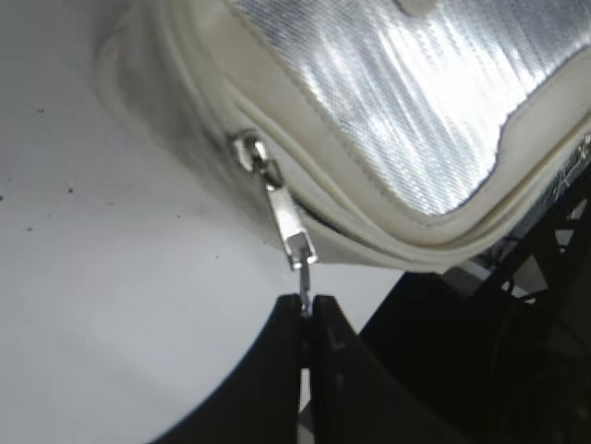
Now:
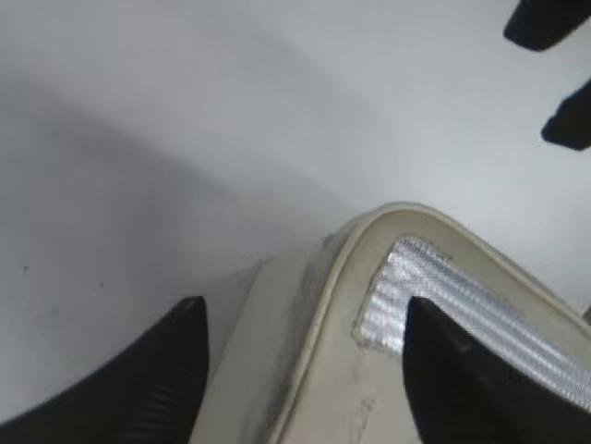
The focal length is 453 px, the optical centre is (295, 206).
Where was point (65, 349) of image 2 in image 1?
out of view
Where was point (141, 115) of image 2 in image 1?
out of view
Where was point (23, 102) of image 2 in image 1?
out of view
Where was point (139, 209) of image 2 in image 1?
out of view
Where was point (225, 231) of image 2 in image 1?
out of view
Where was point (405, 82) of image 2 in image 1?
out of view
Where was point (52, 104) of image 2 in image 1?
out of view
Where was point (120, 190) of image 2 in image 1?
out of view
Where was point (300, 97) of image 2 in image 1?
out of view
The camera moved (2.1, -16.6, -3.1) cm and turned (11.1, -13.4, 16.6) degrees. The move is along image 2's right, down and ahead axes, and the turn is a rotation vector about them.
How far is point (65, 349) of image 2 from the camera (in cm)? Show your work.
Match in image 1: out of view, so can't triangulate
Estimated depth ≈ 27.4 cm
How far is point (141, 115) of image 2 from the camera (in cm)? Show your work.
Match in image 1: out of view, so can't triangulate
Estimated depth ≈ 31.3 cm
